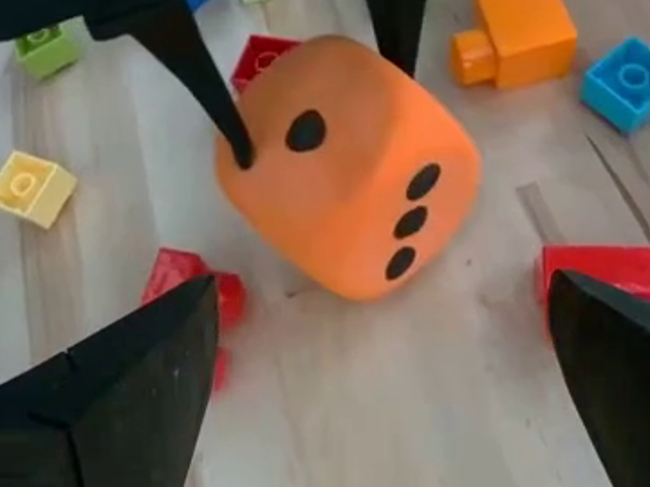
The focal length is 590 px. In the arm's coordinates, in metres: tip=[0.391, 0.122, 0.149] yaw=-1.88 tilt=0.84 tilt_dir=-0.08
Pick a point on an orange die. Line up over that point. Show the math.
Orange die: at (354, 192)
Where the gripper would land: (457, 410)
Offset right in the image ≈ -0.026 m
Offset up in the image ≈ 0.064 m
Image right, in the arm's axes = (cos(yaw), sin(yaw)) = (cos(-1.88), sin(-1.88)) = (-0.304, -0.953)
Image up, in the arm's axes = (-sin(yaw), cos(yaw)) = (0.953, -0.304)
Move = offset right × image right + offset up × image up = -0.026 × (-0.304, -0.953) + 0.064 × (0.953, -0.304) = (0.069, 0.005) m
New position = tip + move = (0.391, 0.122) + (0.069, 0.005) = (0.460, 0.127) m
Distance to move = √(0.069² + 0.005²) = 0.069 m
Lined up already (within 0.02 m)? 0.069 ≥ 0.02, so no
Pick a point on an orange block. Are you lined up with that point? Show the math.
Orange block: at (515, 53)
Where the gripper would land: (457, 410)
Offset right in the image ≈ 0.042 m
Offset up in the image ≈ 0.157 m
Image right, in the arm's axes = (cos(yaw), sin(yaw)) = (cos(-1.88), sin(-1.88)) = (-0.304, -0.953)
Image up, in the arm's axes = (-sin(yaw), cos(yaw)) = (0.953, -0.304)
Move = offset right × image right + offset up × image up = 0.042 × (-0.304, -0.953) + 0.157 × (0.953, -0.304) = (0.137, -0.088) m
New position = tip + move = (0.391, 0.122) + (0.137, -0.088) = (0.528, 0.034) m
Distance to move = √(0.137² + (-0.088)²) = 0.163 m
Lined up (within 0.02 m)? 0.163 ≥ 0.02, so no
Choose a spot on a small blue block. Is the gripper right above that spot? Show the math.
Small blue block: at (636, 80)
Where the gripper would land: (457, 410)
Offset right in the image ≈ 0.096 m
Offset up in the image ≈ 0.145 m
Image right, in the arm's axes = (cos(yaw), sin(yaw)) = (cos(-1.88), sin(-1.88)) = (-0.304, -0.953)
Image up, in the arm's axes = (-sin(yaw), cos(yaw)) = (0.953, -0.304)
Move = offset right × image right + offset up × image up = 0.096 × (-0.304, -0.953) + 0.145 × (0.953, -0.304) = (0.109, -0.136) m
New position = tip + move = (0.391, 0.122) + (0.109, -0.136) = (0.500, -0.014) m
Distance to move = √(0.109² + (-0.136)²) = 0.174 m
Lined up (within 0.02 m)? 0.174 ≥ 0.02, so no
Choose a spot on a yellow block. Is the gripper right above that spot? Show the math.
Yellow block: at (29, 192)
Where the gripper would land: (457, 410)
Offset right in the image ≈ -0.211 m
Offset up in the image ≈ 0.110 m
Image right, in the arm's axes = (cos(yaw), sin(yaw)) = (cos(-1.88), sin(-1.88)) = (-0.304, -0.953)
Image up, in the arm's axes = (-sin(yaw), cos(yaw)) = (0.953, -0.304)
Move = offset right × image right + offset up × image up = -0.211 × (-0.304, -0.953) + 0.110 × (0.953, -0.304) = (0.169, 0.168) m
New position = tip + move = (0.391, 0.122) + (0.169, 0.168) = (0.560, 0.290) m
Distance to move = √(0.169² + 0.168²) = 0.238 m
Lined up (within 0.02 m)? 0.238 ≥ 0.02, so no
